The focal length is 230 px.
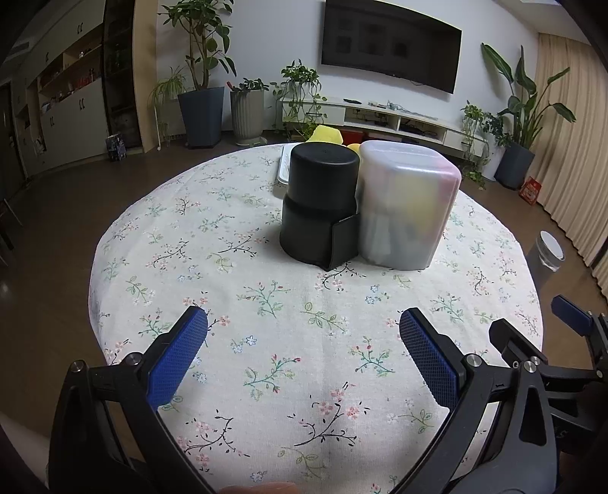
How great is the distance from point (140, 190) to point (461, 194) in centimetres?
173.0

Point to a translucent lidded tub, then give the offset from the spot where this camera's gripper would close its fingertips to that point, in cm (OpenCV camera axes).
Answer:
[407, 205], offset (10.0, -7.1, 7.5)

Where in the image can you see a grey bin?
[543, 258]

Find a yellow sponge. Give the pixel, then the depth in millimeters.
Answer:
(325, 133), 382 millimeters

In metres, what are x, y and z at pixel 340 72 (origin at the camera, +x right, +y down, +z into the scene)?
(0.338, -1.515, 1.664)

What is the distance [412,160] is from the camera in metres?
0.198

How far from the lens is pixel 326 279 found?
0.239m

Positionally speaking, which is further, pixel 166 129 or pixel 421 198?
pixel 166 129

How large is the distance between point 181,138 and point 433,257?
2.504 metres

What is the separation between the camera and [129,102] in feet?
4.934

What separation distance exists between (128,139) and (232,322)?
8.545 feet

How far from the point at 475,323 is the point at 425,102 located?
234.9cm

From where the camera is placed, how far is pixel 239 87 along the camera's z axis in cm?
152.1

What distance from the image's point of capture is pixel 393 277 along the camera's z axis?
0.244 metres

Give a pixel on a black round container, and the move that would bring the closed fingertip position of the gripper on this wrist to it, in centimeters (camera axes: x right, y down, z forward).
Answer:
(319, 205), offset (1.7, -7.0, 8.5)

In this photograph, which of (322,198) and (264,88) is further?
(264,88)

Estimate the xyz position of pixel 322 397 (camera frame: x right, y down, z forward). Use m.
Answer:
(0.016, 0.116, 0.149)

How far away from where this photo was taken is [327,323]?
200mm

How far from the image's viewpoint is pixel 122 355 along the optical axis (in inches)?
5.79

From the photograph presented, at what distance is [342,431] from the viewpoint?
12.7 centimetres

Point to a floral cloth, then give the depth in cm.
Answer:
[289,304], 21.4 cm

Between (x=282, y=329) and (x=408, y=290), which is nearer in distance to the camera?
(x=282, y=329)
